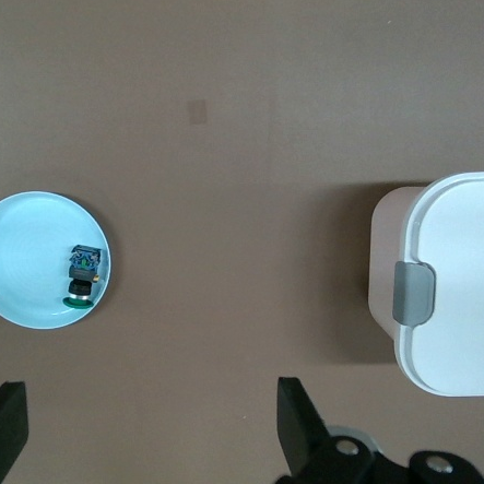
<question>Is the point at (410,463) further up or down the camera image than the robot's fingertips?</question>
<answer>down</answer>
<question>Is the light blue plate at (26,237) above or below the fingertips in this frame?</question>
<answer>above</answer>
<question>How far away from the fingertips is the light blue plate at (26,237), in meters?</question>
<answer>0.447 m</answer>
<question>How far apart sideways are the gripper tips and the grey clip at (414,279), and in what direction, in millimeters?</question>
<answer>right: 241 mm</answer>
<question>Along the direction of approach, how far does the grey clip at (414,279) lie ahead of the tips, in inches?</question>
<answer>10.0 in</answer>
